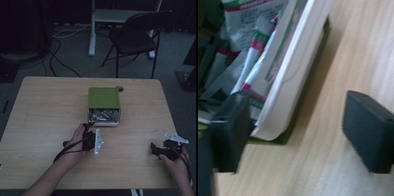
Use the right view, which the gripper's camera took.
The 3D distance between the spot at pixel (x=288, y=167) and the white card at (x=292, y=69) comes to 3.7 inches.
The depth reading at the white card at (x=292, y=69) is 4.9 inches.
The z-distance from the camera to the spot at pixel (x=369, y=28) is 6.4 inches.
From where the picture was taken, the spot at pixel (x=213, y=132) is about 2.7 inches away.
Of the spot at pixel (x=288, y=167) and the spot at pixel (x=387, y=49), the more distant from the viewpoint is the spot at pixel (x=288, y=167).
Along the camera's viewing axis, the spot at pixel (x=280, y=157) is 7.0 inches out.
